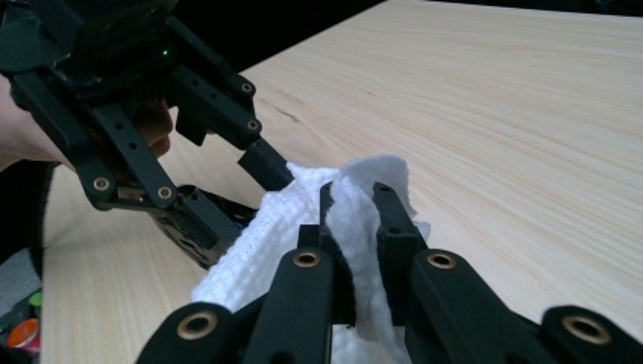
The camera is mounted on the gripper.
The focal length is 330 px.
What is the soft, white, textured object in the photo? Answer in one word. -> Cloth
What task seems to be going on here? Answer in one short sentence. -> Two grippers seem to be handling a white cloth together, perhaps to fold it or pass it over.
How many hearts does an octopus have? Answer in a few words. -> Three hearts
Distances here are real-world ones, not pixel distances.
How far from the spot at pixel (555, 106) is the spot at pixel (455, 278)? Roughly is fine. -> 11 in
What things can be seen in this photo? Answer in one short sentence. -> There are two black grippers, a white cloth, a light wooden table, part of a person's hand and some colourful items at the lower left.
